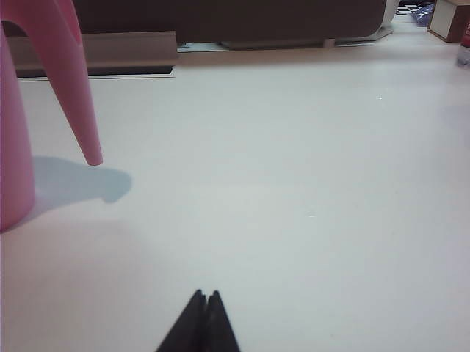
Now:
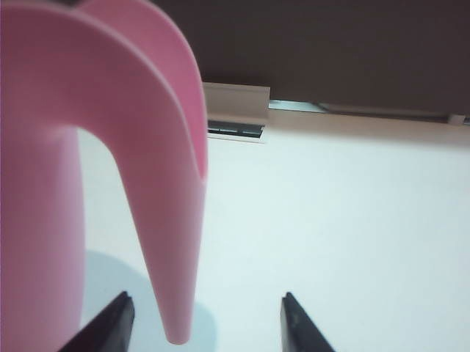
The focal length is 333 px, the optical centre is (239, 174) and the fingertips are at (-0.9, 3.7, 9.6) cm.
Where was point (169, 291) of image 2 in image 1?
[76, 112]
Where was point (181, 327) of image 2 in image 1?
[92, 149]
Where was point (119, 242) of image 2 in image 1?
[58, 145]
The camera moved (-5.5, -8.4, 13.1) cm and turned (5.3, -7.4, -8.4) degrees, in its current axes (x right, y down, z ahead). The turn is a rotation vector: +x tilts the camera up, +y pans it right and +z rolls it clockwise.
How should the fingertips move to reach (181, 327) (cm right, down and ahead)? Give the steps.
In image 1: (92, 149)
Lens distortion: small
Corrected for the turn = (92, 149) rotated by (-5.3, 7.4, 8.4) degrees = (144, 163)
Parallax in y = 163 − 327 = -164 px
Pixels from centre = 163 − 174 = -11 px
Depth = (focal length × move down − pixels from centre × move ahead) / parallax = (333 × (-8.4) − (-11) × 13.1) / (-164) = (-2797.2 − (-144.1)) / (-164) = -2653.1 / (-164) = 16.2 cm
Right of the camera = (x − centre x) × depth / focal length = (181 − 239) × 16.2 / 333 = -2.8 cm
Down from the camera = (y − centre y) × depth / focal length = (327 − 174) × 16.2 / 333 = 7.4 cm
Offset = (right, down, depth) − fingertips = (-2.8, 7.4, 16.2) − (-0.9, 3.7, 9.6) = (-1.9, 3.7, 6.6) cm
Between the fingers? no
